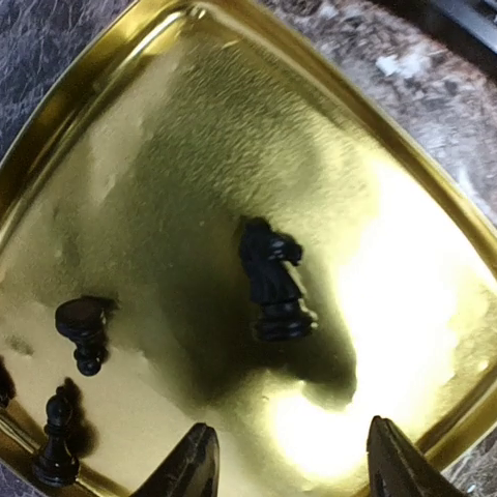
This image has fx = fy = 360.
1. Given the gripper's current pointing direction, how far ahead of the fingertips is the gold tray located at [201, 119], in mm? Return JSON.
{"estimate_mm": 35}
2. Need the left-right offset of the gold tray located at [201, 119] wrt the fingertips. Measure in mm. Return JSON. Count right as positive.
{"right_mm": -26}
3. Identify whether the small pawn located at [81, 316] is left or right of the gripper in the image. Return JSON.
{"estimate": "left"}
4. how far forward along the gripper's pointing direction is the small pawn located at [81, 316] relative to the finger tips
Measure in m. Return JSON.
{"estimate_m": 0.009}
